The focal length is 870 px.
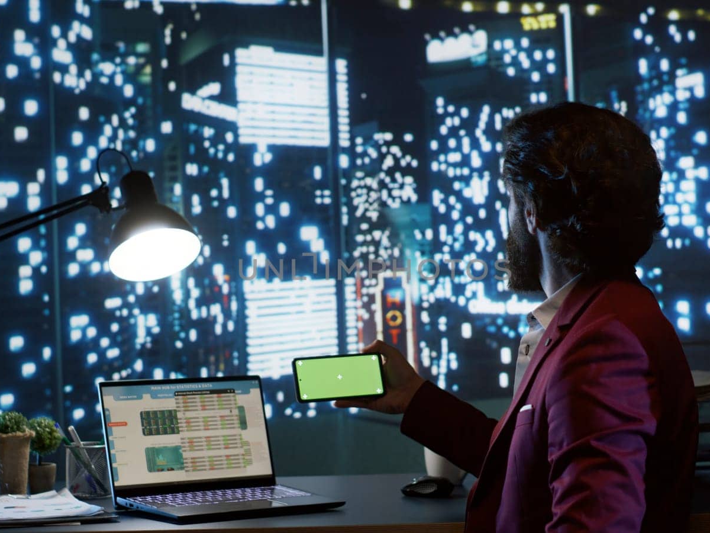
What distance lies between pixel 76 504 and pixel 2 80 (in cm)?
221

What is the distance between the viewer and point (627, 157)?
108cm

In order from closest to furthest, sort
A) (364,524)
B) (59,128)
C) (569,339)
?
(569,339)
(364,524)
(59,128)

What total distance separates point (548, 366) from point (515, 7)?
3.07 meters

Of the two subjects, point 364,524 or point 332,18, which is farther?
point 332,18

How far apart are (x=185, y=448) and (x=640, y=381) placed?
3.62 feet

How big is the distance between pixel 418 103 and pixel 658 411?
285cm

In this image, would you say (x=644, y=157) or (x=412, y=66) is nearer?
(x=644, y=157)

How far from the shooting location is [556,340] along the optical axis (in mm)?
1066

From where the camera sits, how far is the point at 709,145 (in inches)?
149

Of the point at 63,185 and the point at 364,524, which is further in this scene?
the point at 63,185

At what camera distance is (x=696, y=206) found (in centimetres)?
377

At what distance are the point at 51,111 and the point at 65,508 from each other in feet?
7.01

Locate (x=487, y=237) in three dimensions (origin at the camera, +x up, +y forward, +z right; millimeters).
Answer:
(122, 3665, 564)

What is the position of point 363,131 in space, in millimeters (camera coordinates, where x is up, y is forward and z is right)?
(570, 3652, 37)

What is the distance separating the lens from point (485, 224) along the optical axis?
3669mm

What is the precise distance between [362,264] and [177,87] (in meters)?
1.04

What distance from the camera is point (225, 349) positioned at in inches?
139

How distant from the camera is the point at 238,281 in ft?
11.6

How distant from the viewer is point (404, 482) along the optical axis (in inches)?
75.0

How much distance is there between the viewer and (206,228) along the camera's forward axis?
351 centimetres

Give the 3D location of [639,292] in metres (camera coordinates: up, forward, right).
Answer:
(-0.03, 1.08, 0.36)

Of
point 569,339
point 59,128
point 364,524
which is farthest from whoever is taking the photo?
point 59,128
